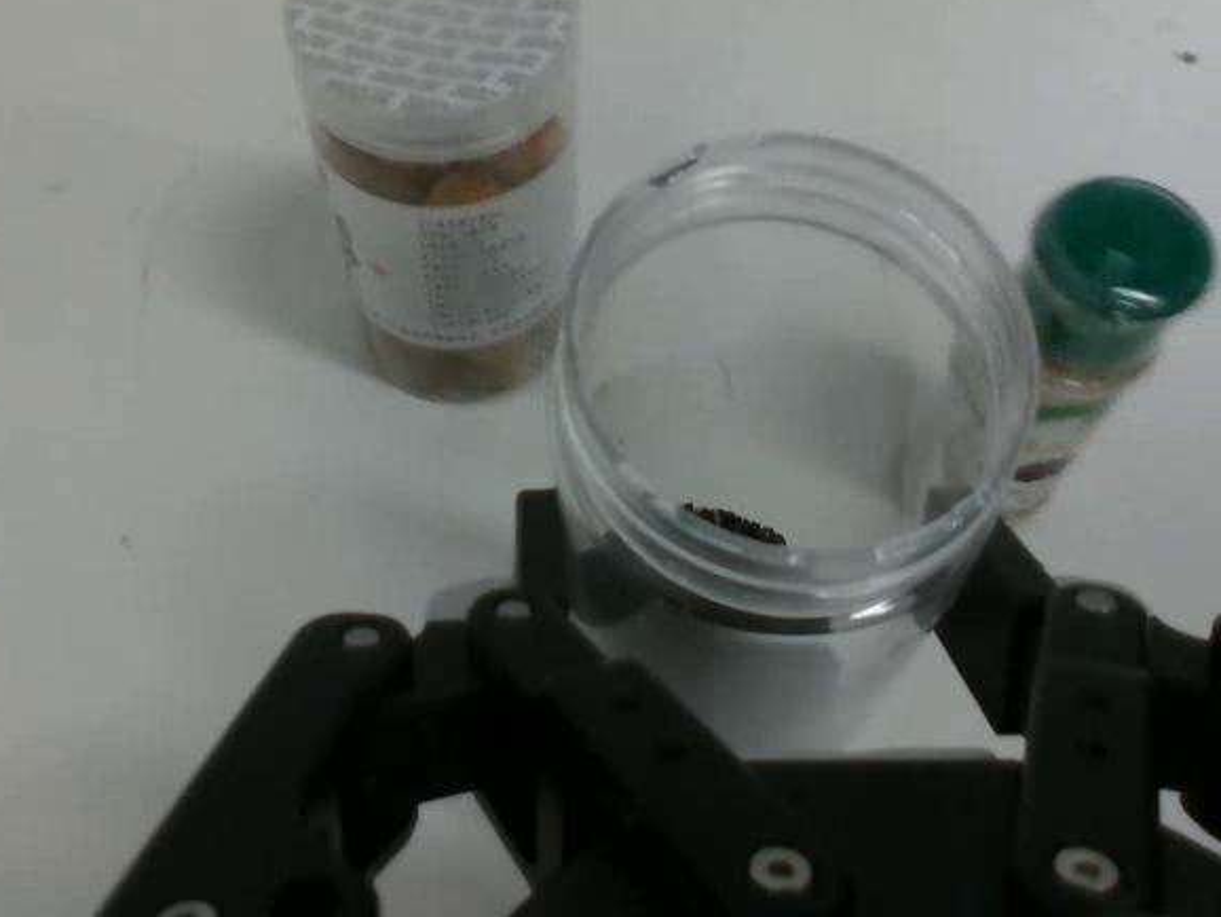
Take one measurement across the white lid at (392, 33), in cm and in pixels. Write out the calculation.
True size ≈ 6.1 cm
Edges: (288, 33), (575, 33)
Size in the image = 575 - 288 = 287 px
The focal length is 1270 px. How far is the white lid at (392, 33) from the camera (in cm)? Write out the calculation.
Depth = focal length * true size / size in the image = 1270 * 6.1 / 287 = 27.0 cm
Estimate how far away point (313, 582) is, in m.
0.340
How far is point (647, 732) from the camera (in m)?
0.114
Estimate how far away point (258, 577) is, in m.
0.341
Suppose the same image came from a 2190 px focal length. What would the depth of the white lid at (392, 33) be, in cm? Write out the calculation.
Depth = focal length * true size / size in the image = 2190 * 6.1 / 287 = 46.5 cm
